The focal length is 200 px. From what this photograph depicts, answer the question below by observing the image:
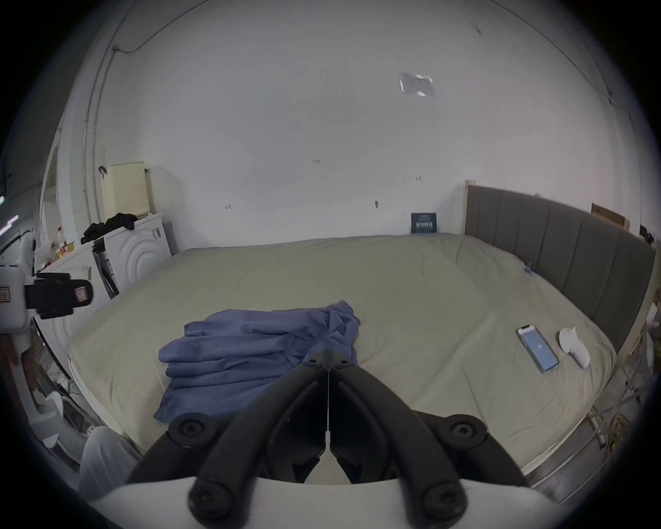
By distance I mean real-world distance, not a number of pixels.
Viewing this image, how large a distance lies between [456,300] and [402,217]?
794mm

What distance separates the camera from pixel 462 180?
1007 mm

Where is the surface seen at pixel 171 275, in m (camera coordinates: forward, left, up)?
(0.812, 0.844, -0.053)

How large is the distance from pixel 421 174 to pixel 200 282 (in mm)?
1317

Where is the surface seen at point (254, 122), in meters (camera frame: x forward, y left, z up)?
(0.956, 0.479, 0.898)

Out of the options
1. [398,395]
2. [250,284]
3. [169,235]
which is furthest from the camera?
[169,235]

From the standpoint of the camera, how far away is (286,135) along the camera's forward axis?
993 millimetres

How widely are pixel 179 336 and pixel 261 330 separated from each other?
275 mm

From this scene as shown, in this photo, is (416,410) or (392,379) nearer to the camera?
(416,410)

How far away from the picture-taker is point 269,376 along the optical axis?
1.040ft

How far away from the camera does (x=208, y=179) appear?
1113 mm

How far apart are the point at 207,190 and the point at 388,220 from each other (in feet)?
4.129

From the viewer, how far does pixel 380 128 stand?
3.095 ft

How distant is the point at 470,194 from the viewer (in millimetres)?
919

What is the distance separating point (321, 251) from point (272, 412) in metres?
0.881

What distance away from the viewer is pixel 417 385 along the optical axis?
28.0 cm

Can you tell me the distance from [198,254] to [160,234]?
1.518 feet

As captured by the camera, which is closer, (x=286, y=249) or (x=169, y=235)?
(x=286, y=249)

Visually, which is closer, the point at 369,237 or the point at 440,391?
the point at 440,391

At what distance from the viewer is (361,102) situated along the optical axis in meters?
0.884

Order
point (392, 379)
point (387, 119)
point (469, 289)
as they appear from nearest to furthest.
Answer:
point (392, 379), point (469, 289), point (387, 119)

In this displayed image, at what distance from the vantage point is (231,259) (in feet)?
3.122

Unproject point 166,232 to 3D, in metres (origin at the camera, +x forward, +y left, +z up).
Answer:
(1.290, 1.419, 0.283)
